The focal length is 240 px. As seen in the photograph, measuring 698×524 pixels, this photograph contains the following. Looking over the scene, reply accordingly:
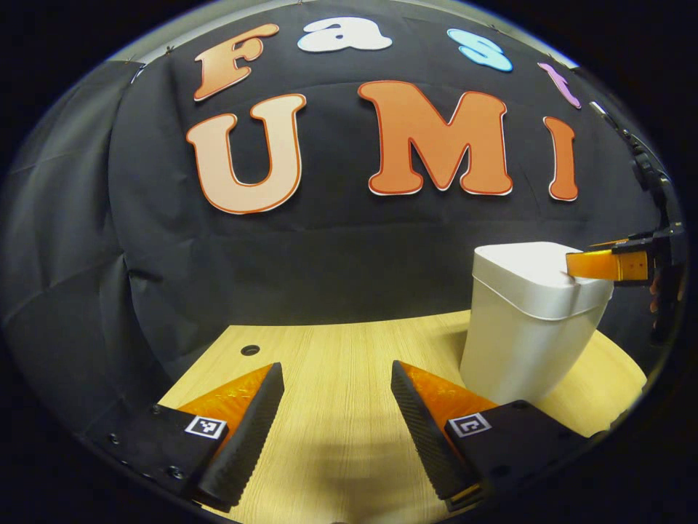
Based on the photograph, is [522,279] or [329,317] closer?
[522,279]

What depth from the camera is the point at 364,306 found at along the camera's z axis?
0.60m

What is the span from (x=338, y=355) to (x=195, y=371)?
387 mm

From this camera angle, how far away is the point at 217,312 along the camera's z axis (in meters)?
0.56

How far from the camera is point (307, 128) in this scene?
401 mm

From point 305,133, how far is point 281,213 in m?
0.20

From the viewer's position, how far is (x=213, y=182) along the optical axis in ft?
1.40

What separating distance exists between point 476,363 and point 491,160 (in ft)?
1.62

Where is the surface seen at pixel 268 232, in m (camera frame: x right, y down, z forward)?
(-0.177, -0.075, 0.491)

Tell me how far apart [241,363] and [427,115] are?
0.79 m

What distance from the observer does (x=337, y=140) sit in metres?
0.42

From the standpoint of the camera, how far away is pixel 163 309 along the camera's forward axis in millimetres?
470

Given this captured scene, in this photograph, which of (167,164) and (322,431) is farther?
(167,164)

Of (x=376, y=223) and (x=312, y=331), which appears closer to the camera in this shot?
(x=376, y=223)

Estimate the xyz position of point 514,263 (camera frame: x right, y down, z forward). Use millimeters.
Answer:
(301, 2, 346)

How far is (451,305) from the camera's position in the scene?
61.1cm

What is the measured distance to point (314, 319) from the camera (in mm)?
610
